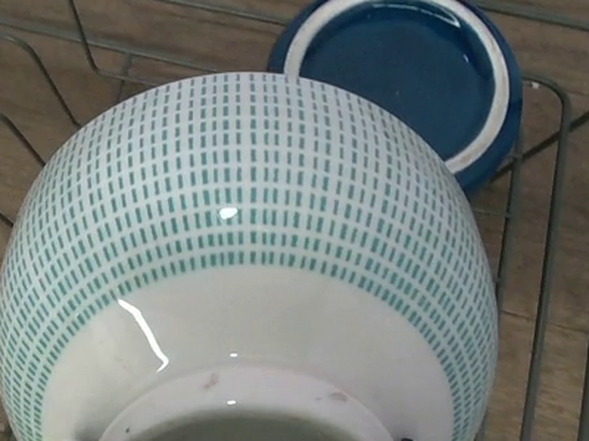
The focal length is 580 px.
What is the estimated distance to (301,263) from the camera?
85 mm

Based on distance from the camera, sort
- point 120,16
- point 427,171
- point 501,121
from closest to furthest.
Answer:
point 427,171 < point 501,121 < point 120,16

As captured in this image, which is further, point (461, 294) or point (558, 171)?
point (558, 171)

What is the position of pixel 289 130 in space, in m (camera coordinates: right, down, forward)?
(-0.001, -0.015, 0.096)

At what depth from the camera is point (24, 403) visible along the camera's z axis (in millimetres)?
95

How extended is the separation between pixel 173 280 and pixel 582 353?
25.1cm

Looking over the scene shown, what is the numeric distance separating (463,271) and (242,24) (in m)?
0.250

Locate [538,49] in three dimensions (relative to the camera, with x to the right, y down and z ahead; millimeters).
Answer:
(129, -90, 327)

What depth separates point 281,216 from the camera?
0.086 meters

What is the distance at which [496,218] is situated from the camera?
29.5 centimetres

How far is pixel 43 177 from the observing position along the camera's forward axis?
10.3cm

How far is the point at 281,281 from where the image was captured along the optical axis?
84mm

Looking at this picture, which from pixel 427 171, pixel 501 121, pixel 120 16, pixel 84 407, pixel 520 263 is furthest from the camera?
pixel 120 16

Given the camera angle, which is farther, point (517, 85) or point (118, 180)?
point (517, 85)

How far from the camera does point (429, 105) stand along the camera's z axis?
0.186 m

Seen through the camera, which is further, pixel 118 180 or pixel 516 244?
pixel 516 244

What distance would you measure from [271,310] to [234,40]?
0.840ft

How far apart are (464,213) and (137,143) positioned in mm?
60

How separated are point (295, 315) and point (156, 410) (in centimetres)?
2.4

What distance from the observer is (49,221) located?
0.305ft

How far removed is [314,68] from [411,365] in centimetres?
11.9

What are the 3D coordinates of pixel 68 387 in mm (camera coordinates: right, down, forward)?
(-36, 27, 86)

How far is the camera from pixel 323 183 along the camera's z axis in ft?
0.298
